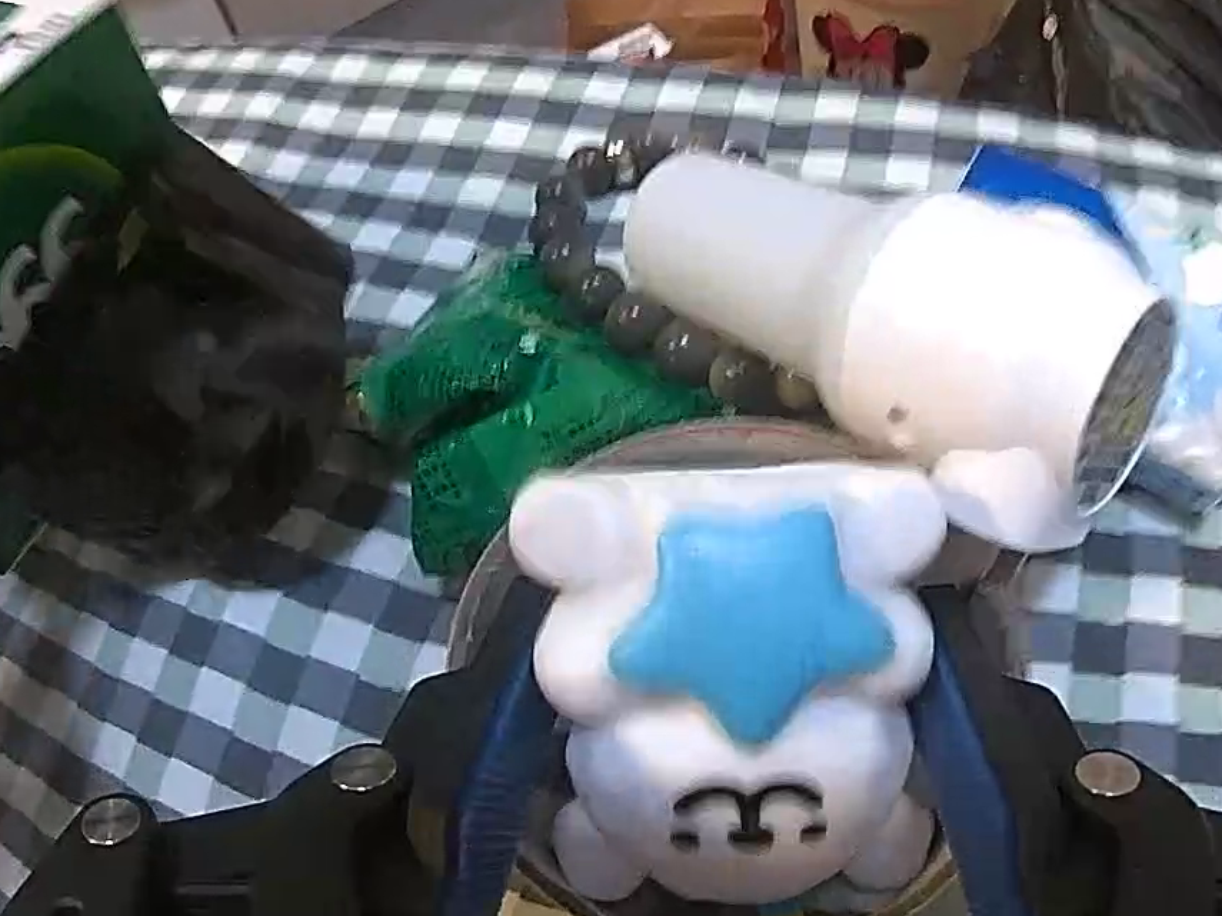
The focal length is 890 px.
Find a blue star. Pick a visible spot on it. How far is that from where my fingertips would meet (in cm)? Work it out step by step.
Where the fingertips would meet: pixel (740, 617), depth ≈ 12.9 cm
Blue star: pixel (753, 616), depth ≈ 9.5 cm
Ahead = object depth - fingertip depth = 9.5 - 12.9 = -3.4 cm
Right of the fingertips ≈ 0.1 cm
Down from the fingertips ≈ -1.0 cm
Distance = √(ahead² + right² + down²) = √((-3.4)² + 0.1² + (-1.0)²) = 3.5 cm
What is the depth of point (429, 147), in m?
0.216
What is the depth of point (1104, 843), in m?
0.069
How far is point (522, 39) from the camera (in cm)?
107.8
